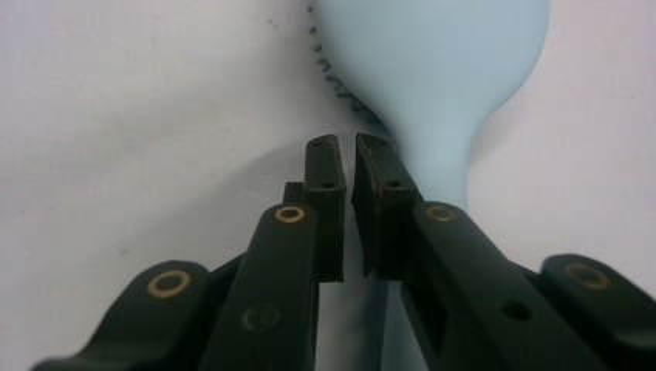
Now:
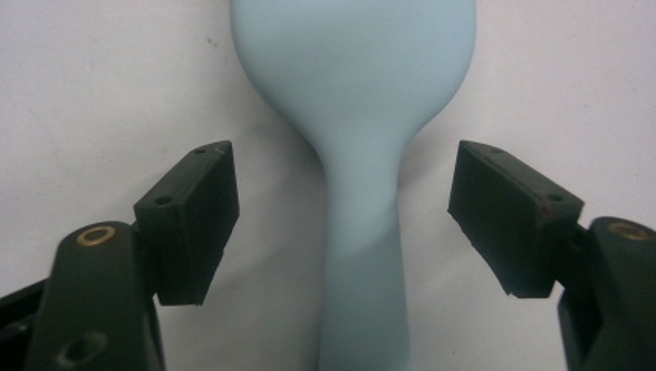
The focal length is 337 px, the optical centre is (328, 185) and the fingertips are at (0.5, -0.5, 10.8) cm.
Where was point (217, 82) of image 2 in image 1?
[277, 64]
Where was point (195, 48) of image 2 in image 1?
[256, 29]
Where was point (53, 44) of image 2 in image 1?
[116, 20]
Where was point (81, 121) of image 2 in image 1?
[144, 99]
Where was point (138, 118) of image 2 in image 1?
[200, 97]
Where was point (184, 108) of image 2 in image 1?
[246, 89]
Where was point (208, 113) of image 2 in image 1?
[268, 94]
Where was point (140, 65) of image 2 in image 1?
[201, 44]
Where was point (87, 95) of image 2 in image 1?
[150, 72]
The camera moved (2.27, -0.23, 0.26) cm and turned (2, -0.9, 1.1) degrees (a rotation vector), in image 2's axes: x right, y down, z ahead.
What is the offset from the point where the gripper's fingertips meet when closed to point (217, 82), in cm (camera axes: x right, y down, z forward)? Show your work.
Match in image 1: (277, 64)
Lens distortion: small
With the camera's turn undone = (277, 64) rotated by (-2, 0.9, -1.1) degrees = (281, 78)
Shift in x = 281 - 217 = 64 px
Pixels from centre = 281 - 328 = -47 px
Depth = (focal length * move right - pixels from centre * move ahead) / shift = (337 * 2.27 - (-47) * 0.26) / 64 = (764.99 - (-12.22)) / 64 = 777.21 / 64 = 12.1 cm
Right of the camera = (x - centre x) * depth / focal length = (217 - 328) * 12.1 / 337 = -4.0 cm
Down from the camera = (y - centre y) * depth / focal length = (82 - 185) * 12.1 / 337 = -3.7 cm
From the fingertips = (right, down, depth) - fingertips = (-4.0, -3.7, 12.1) - (0.5, -0.5, 10.8) = (-4.5, -3.2, 1.3) cm
Is that point where the fingertips would close? no
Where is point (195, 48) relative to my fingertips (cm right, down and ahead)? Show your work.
Match in image 1: (256, 29)
Lens distortion: small
With the camera's turn undone = (256, 29) rotated by (-2, 0.9, -1.1) degrees = (260, 45)
Shift in x = 260 - 195 = 65 px
Pixels from centre = 260 - 328 = -68 px
Depth = (focal length * move right - pixels from centre * move ahead) / shift = (337 * 2.27 - (-68) * 0.26) / 65 = (764.99 - (-17.68)) / 65 = 782.67 / 65 = 12.0 cm
Right of the camera = (x - centre x) * depth / focal length = (195 - 328) * 12.0 / 337 = -4.7 cm
Down from the camera = (y - centre y) * depth / focal length = (48 - 185) * 12.0 / 337 = -4.9 cm
From the fingertips = (right, down, depth) - fingertips = (-4.7, -4.9, 12.0) - (0.5, -0.5, 10.8) = (-5.2, -4.4, 1.2) cm
Is that point where the fingertips would close? no
